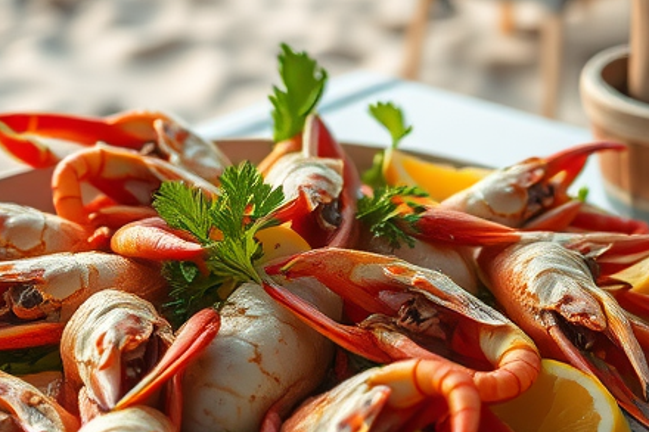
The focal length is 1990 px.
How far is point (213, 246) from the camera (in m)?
0.876
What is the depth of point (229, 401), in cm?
82.5
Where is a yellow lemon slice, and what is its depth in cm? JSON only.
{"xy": [571, 417], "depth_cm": 84.0}
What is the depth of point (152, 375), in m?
0.799
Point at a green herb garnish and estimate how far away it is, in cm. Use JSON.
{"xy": [217, 235], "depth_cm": 91.9}
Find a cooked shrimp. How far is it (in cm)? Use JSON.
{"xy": [252, 367], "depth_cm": 83.0}
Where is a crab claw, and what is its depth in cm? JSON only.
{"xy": [416, 317], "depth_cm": 85.2}
